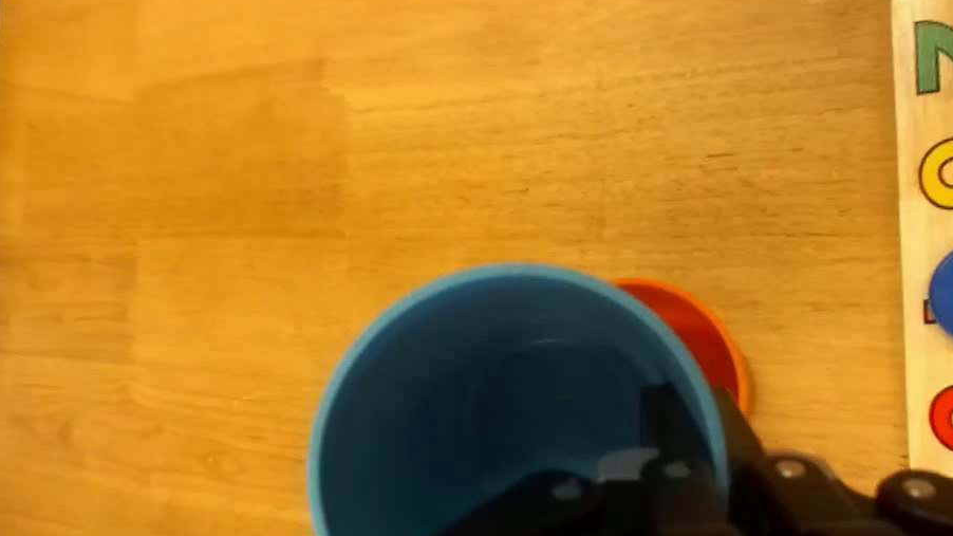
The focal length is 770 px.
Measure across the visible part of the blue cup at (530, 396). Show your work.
True size ≈ 7.5 cm
Endpoints: (309, 455), (690, 355)
Size in pixels = √((690 − 309)² + (455 − 355)²) = 394 px
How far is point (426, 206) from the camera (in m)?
0.39
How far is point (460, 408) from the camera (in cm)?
20.1
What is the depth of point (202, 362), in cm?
44.0
